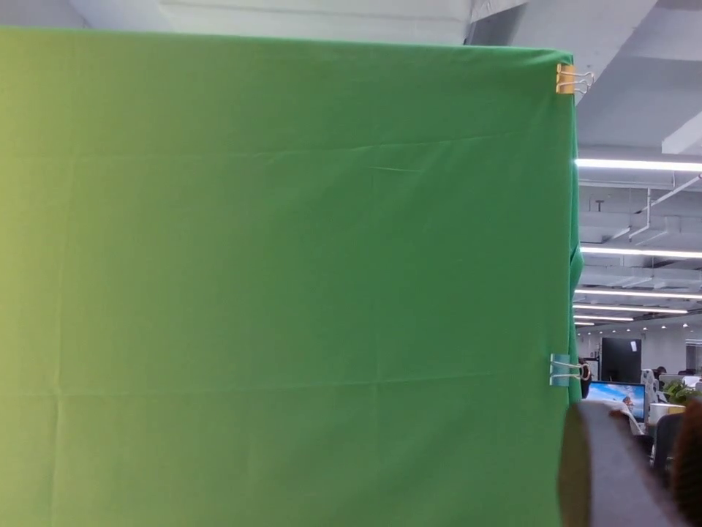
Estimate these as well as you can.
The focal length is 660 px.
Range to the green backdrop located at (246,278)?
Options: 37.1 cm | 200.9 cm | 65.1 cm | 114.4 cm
65.1 cm
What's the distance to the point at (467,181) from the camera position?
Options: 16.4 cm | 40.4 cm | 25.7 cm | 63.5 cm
63.5 cm
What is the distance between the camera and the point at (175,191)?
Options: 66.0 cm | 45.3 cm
66.0 cm
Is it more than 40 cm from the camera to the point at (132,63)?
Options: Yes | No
Yes
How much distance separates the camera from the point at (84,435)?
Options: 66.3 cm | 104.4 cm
66.3 cm
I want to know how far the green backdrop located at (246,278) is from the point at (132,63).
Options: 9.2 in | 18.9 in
9.2 in
